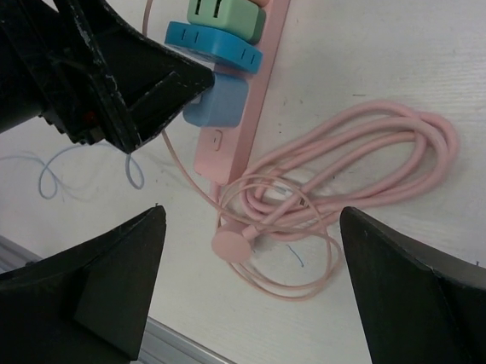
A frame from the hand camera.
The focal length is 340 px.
Give the green plug's location relative to the fingertip point as (x, y, z) in inches; axes follow the camera with x forward, y left, z up.
(3.2, 0.9, 5.2)
Where does the pink power strip lie, in inches, relative to the point between the gripper's closed fingertips? Use camera axes x forward, y left, z up.
(5.8, 1.1, 1.5)
